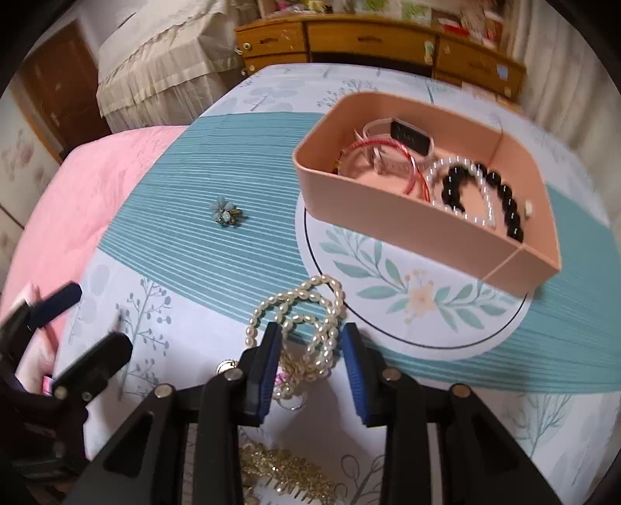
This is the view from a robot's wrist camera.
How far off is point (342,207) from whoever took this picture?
13.9 cm

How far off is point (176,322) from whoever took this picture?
14.4 cm

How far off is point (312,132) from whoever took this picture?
14.0 cm

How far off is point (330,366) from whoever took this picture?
12.3 cm

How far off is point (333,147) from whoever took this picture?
16.6 cm

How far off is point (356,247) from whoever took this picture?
15.2 cm

